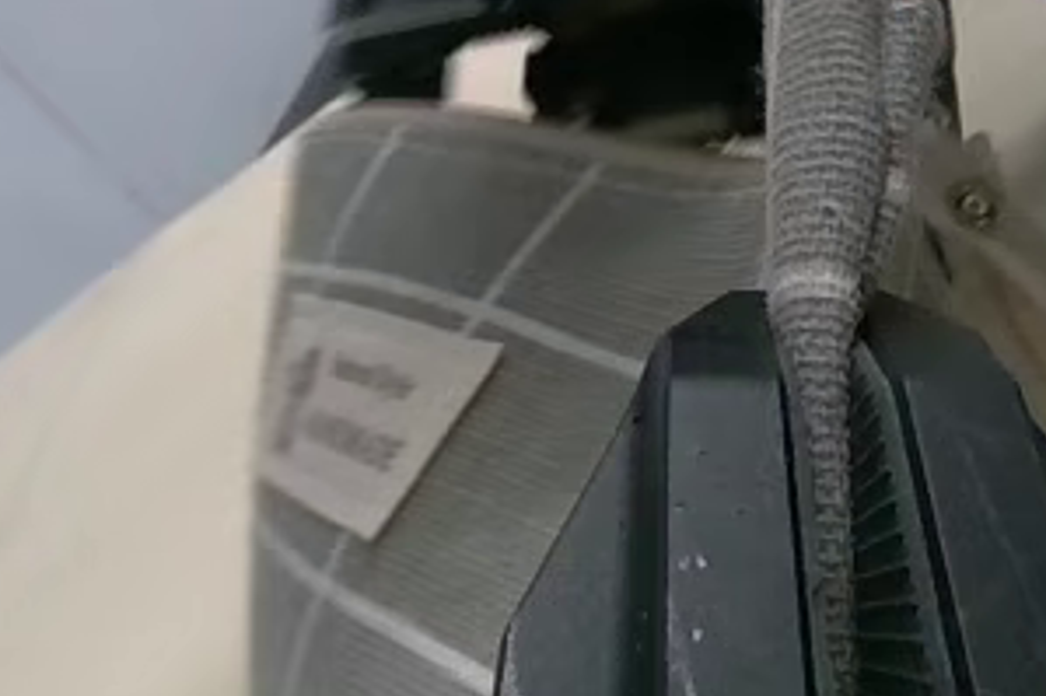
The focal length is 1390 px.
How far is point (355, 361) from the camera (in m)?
0.180
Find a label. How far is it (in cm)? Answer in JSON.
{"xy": [372, 389], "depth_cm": 17.6}
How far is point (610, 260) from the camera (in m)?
0.151
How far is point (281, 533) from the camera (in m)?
0.185
